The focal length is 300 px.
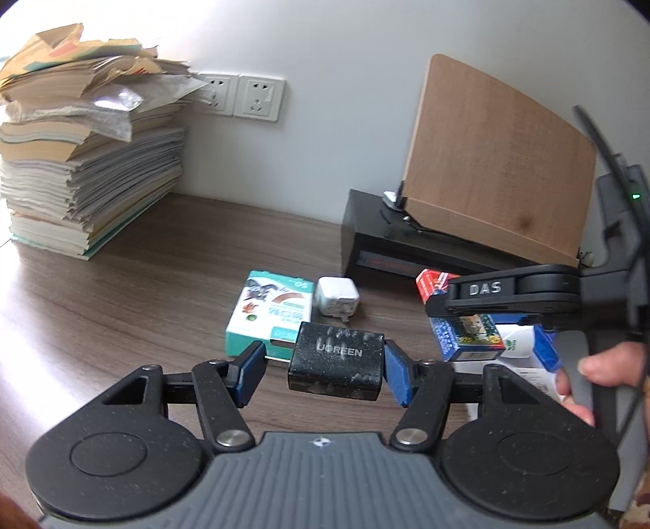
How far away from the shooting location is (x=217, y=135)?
503 millimetres

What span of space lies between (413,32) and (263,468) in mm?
608

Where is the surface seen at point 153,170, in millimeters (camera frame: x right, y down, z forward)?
(-289, -183, 436)

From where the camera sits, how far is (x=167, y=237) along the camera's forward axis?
40.3 cm

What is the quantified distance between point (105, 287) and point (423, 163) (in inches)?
17.52

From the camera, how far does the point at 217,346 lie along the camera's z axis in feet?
0.87

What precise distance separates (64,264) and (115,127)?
0.20 metres

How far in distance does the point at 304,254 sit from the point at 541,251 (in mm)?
404

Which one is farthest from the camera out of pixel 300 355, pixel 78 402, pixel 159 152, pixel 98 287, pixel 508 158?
pixel 159 152

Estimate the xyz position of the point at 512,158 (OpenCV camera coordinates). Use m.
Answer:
(0.301, -0.190, 0.389)

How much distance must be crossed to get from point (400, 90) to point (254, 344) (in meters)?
0.51

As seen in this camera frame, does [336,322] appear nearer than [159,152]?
Yes

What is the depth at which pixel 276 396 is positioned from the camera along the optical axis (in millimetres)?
237

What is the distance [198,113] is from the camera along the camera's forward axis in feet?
1.57

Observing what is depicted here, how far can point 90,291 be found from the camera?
0.27 metres

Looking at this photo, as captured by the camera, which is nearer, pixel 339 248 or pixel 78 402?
pixel 78 402

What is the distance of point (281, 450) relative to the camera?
0.06 meters

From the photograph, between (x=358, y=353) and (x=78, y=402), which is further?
(x=78, y=402)

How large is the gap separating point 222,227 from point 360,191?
0.797 ft

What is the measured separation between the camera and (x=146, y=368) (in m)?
0.09

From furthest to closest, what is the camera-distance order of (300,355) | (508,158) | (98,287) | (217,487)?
(508,158) → (98,287) → (300,355) → (217,487)

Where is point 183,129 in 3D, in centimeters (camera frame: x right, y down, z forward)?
(-26.2, -27.8, 47.6)

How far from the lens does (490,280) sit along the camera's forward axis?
0.487 feet
